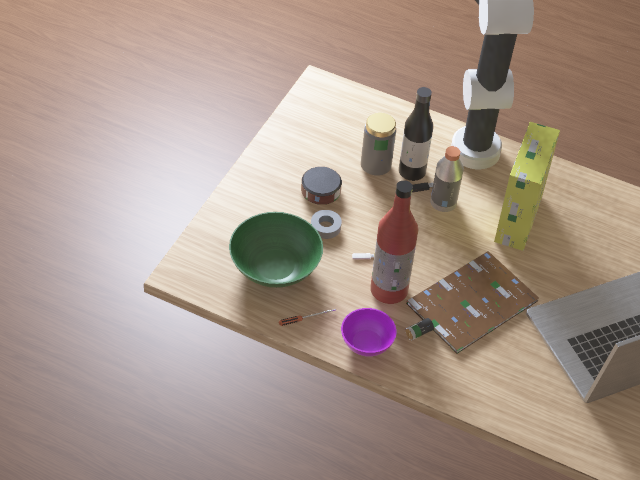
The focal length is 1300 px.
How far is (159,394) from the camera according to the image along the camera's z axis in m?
3.227

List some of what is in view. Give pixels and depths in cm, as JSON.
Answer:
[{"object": "battery", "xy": [419, 329], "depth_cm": 250.0}]

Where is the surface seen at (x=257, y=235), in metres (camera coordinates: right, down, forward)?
(-0.127, -0.009, 2.634)

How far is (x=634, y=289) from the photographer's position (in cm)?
260.8

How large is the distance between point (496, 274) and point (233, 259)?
53.1cm

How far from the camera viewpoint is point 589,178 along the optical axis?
281.9cm

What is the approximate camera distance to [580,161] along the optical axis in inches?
150.79

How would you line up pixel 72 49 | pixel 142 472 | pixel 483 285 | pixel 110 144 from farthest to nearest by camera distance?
pixel 72 49 → pixel 110 144 → pixel 142 472 → pixel 483 285

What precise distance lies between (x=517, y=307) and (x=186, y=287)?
0.655 meters

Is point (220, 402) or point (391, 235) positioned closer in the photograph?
point (391, 235)

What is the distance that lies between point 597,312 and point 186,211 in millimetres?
1419

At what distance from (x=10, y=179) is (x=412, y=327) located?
160.6cm

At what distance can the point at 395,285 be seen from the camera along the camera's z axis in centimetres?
252.3

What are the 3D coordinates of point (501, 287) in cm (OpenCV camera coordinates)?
(36.2, 9.5, 259.6)

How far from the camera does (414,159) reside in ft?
8.981

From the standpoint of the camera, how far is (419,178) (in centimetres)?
278.7

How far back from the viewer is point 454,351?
250.0 centimetres

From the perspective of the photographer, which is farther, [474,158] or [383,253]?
[474,158]
